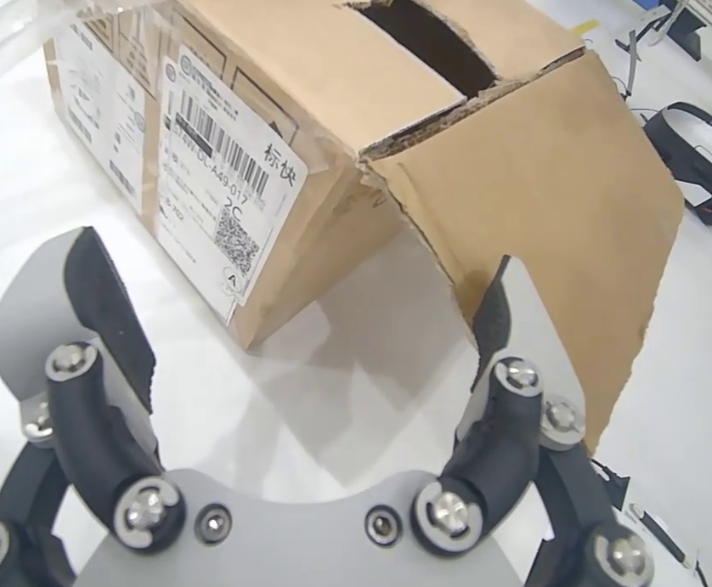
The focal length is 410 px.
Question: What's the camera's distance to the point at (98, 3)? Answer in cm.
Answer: 12 cm

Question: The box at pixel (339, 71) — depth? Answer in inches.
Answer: 5 in

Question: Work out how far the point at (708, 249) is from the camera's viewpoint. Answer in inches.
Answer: 88 in

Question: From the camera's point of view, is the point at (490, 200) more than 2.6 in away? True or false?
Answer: true

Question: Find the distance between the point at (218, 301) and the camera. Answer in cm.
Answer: 23 cm

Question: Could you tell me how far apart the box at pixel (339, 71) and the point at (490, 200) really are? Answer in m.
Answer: 0.07 m

